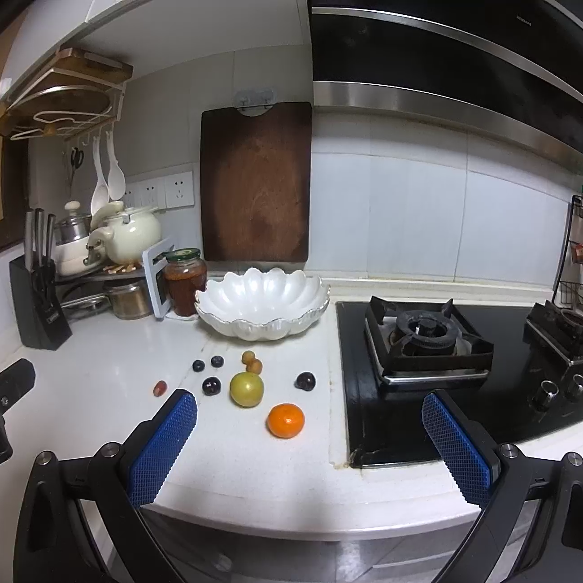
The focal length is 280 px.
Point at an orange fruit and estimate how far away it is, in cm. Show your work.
Location: (286, 419)
Opposite edges: (269, 412), (302, 428)
Apparent span = sqrt((302 - 269)^2 + (428 - 412)^2) = 37 px
Actual span: about 4.4 cm
Depth = focal length * actual span / apparent span = 280 * 4.4 / 37 = 33.3 cm
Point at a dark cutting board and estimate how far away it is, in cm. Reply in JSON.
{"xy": [254, 160], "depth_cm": 56.3}
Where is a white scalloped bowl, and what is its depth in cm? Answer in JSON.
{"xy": [256, 304], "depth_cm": 64.8}
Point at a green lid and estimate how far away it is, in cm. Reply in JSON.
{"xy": [187, 254], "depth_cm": 56.6}
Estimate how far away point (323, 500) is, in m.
0.240
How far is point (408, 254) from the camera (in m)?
0.674
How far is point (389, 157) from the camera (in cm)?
56.8
